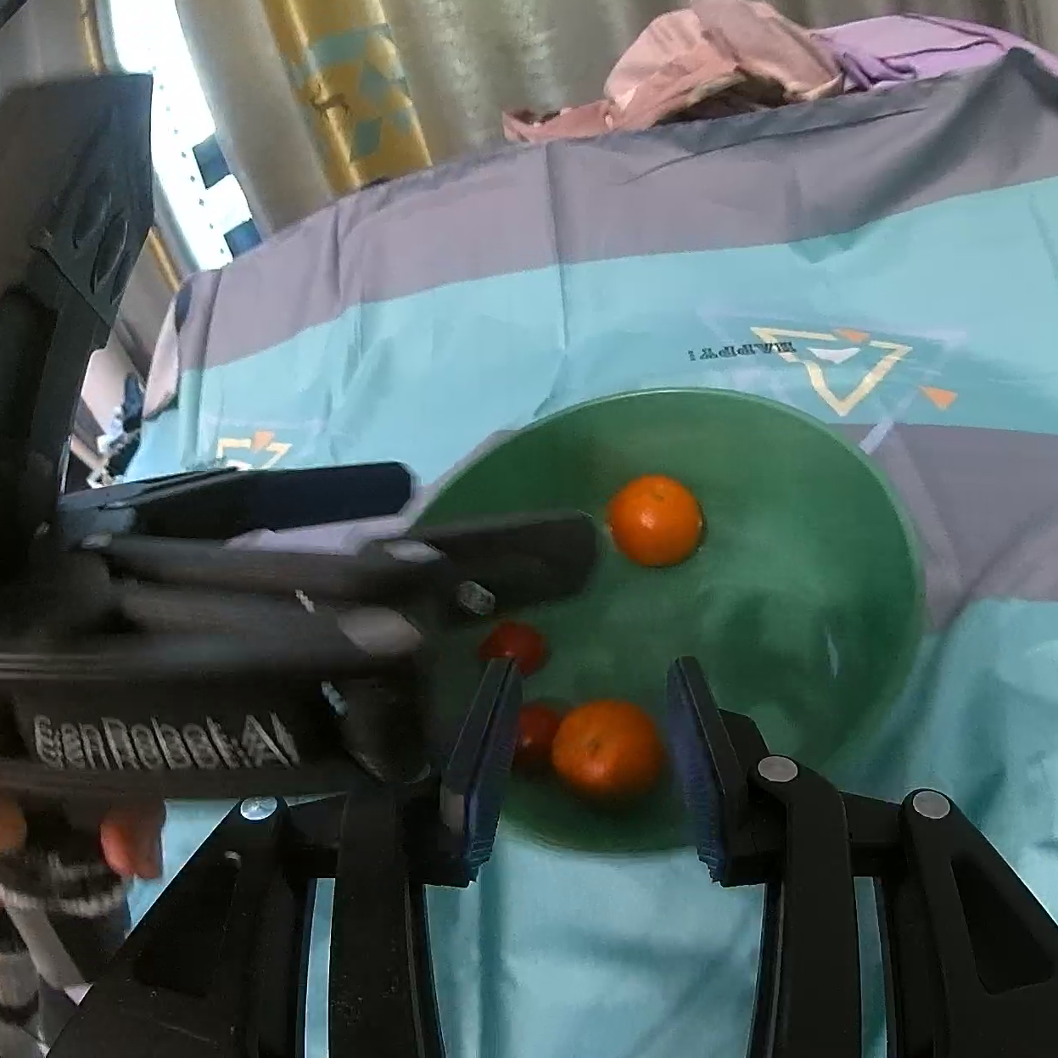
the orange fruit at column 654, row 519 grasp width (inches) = 2
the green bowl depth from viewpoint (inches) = 9
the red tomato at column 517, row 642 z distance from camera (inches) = 9
